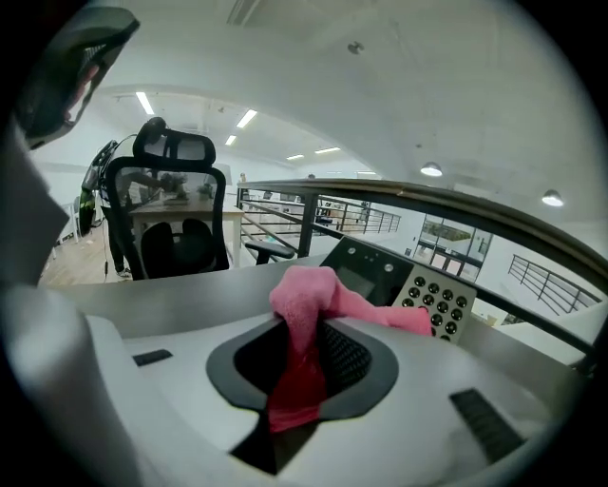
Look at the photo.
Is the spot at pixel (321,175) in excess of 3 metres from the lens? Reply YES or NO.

YES

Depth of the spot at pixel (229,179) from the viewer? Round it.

1.1 metres

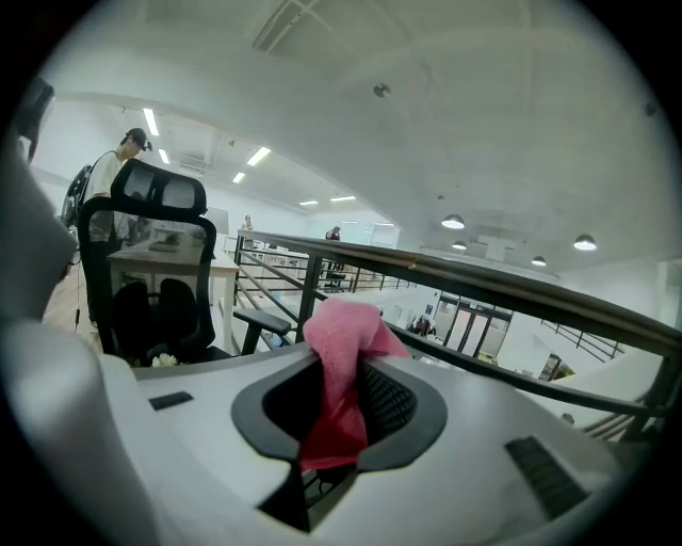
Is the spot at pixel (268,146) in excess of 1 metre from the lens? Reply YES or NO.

YES

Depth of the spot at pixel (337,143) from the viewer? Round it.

2.2 metres

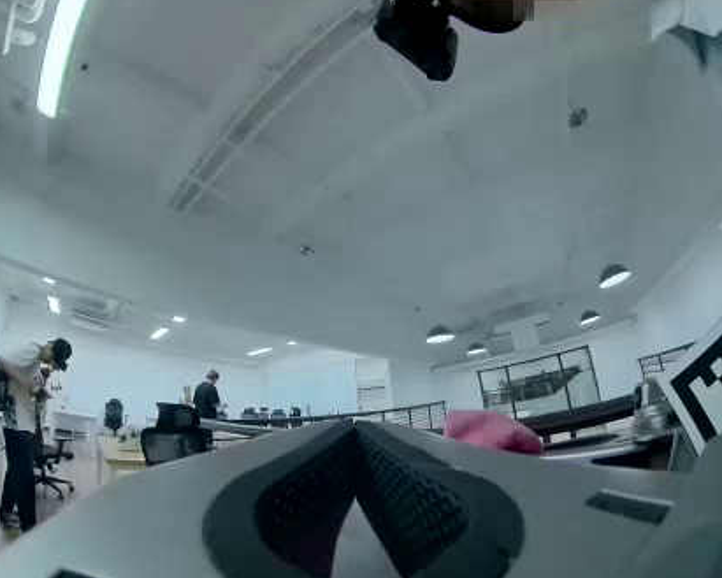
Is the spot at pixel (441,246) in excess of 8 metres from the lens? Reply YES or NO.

NO

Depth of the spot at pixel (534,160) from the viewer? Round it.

2.9 metres

